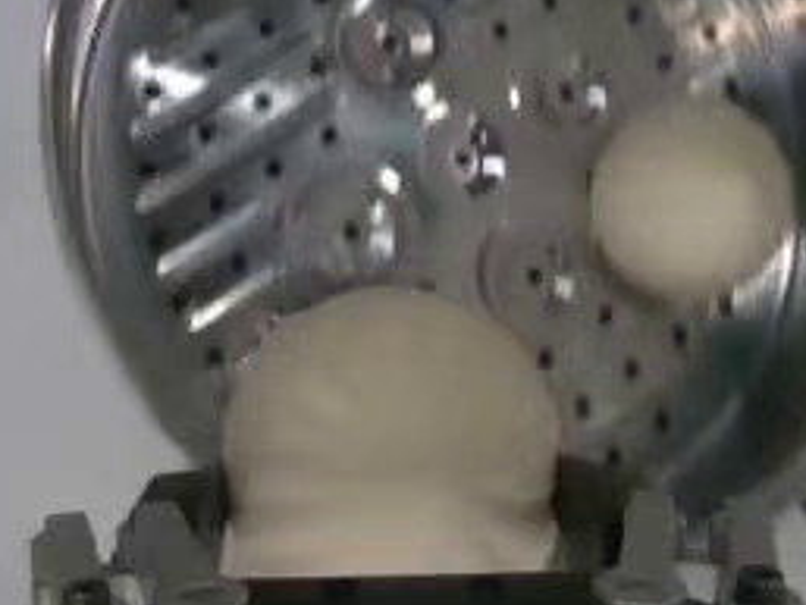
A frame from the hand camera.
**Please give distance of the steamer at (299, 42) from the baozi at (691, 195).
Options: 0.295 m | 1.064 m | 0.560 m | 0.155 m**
0.155 m

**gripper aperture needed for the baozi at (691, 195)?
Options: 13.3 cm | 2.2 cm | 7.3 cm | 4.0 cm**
7.3 cm

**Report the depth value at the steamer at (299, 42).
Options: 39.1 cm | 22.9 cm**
39.1 cm

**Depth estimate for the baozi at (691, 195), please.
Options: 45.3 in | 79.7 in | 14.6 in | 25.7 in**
14.6 in

